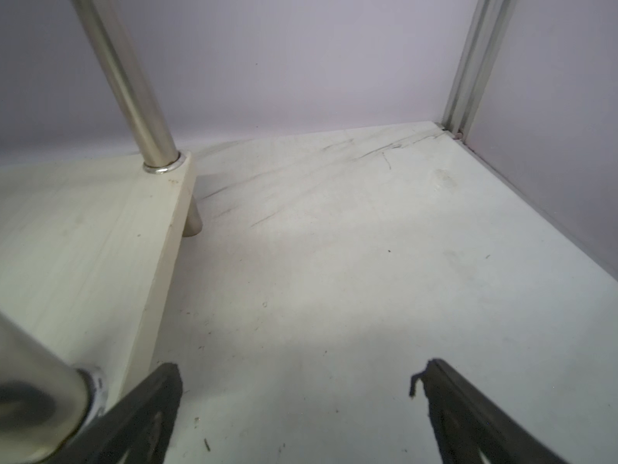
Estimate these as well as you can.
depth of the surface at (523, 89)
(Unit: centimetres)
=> 32.5 centimetres
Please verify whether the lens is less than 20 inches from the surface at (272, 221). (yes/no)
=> yes
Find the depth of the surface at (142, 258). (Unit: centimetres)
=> 13.3 centimetres
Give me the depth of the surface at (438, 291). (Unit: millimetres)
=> 200 millimetres
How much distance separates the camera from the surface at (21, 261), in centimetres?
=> 13.1 centimetres
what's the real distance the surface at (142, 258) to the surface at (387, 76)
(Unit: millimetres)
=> 384 millimetres
